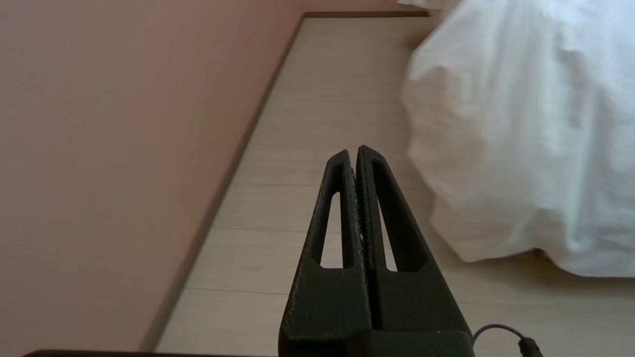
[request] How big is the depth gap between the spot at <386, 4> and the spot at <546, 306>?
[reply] roughly 184.6 cm
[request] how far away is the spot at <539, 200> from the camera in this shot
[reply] roughly 59.7 cm
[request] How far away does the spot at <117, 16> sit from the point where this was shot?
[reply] roughly 61.9 cm
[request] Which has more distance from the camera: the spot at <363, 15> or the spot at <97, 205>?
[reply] the spot at <363, 15>
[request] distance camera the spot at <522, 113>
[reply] roughly 56.7 cm
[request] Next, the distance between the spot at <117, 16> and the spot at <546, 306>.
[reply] roughly 103.2 cm
